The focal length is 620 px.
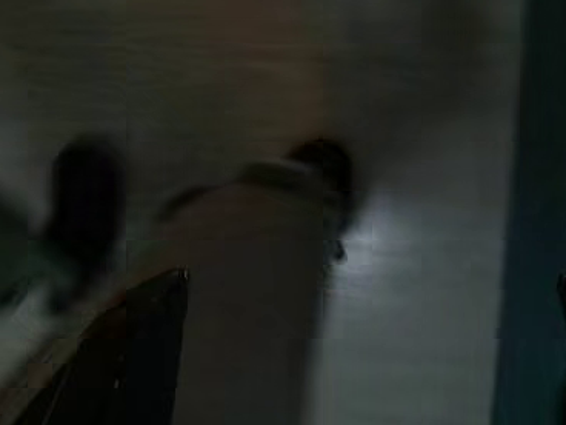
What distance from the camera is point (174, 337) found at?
0.359ft

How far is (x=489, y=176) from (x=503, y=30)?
0.131 metres

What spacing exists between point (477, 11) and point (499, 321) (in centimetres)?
28.8

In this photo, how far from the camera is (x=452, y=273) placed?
1.929ft

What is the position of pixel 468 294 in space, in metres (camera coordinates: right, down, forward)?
(0.178, 0.079, 0.589)

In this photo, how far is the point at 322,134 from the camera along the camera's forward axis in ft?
1.924

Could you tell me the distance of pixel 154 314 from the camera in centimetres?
9.7

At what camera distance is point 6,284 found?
1.410 ft

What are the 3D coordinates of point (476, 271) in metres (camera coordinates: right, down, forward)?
(0.184, 0.057, 0.584)

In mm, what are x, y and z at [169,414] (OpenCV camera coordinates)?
(-19, 34, 106)

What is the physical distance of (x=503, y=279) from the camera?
1.892 feet

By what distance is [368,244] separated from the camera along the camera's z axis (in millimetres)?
596

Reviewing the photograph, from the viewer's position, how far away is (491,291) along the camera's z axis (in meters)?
0.584

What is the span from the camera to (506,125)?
0.555 m

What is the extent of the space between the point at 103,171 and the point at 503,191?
15.12 inches

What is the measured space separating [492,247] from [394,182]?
0.366 ft
